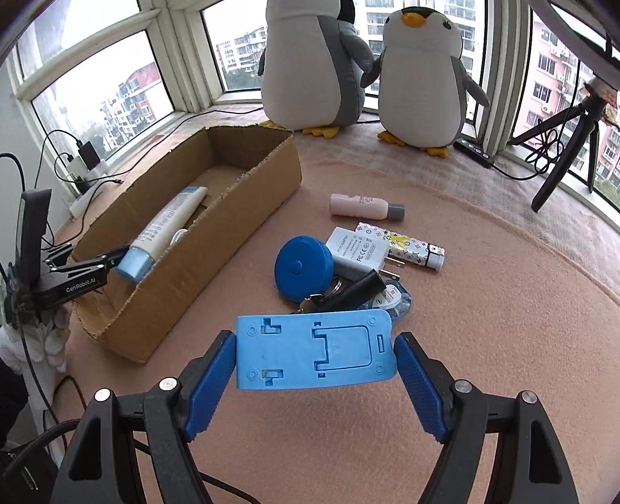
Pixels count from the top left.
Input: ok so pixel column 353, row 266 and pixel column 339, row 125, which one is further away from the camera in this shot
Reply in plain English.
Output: Between pixel column 353, row 266 and pixel column 339, row 125, the object deeper in the scene is pixel column 339, row 125.
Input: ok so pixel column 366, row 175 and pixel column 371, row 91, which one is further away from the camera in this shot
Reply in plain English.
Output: Between pixel column 366, row 175 and pixel column 371, row 91, the object deeper in the scene is pixel column 371, row 91.
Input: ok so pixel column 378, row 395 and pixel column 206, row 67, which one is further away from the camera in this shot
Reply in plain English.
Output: Between pixel column 378, row 395 and pixel column 206, row 67, the object deeper in the scene is pixel column 206, row 67.
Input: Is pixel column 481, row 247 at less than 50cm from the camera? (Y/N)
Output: Y
